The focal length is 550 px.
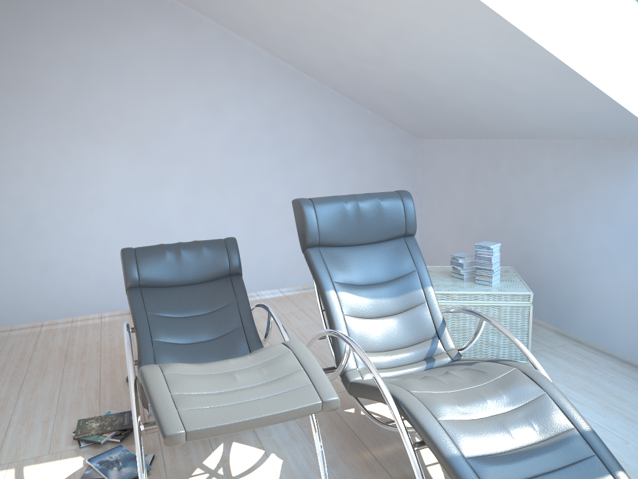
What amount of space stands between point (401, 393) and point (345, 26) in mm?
2600

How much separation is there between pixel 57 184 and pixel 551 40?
403 cm

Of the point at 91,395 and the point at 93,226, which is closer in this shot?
the point at 91,395

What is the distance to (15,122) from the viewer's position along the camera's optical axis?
182 inches

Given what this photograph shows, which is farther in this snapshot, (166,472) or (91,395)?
(91,395)

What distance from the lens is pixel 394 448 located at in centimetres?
288

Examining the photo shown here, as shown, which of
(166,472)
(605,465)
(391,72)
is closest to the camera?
(605,465)

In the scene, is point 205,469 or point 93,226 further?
point 93,226

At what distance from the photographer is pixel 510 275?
417 cm

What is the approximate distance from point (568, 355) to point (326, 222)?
2111 millimetres

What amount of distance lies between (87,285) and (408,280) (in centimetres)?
321

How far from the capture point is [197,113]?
513 centimetres

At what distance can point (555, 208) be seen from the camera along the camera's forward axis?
426 centimetres

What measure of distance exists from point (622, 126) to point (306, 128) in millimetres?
2927

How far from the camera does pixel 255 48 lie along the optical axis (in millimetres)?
5222

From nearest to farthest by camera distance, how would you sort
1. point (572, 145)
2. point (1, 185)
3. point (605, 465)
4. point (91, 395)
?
point (605, 465)
point (91, 395)
point (572, 145)
point (1, 185)

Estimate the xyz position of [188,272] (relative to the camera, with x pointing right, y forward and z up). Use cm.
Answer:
(-83, 350, -21)

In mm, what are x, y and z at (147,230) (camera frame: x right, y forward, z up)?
(-1594, 5149, 84)

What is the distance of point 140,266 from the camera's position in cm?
340

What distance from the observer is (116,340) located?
4547 mm

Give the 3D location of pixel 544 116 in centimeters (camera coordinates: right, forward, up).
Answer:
(156, 383, 85)

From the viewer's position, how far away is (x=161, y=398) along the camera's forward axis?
6.51 ft

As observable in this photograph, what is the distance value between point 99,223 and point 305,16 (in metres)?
2.59
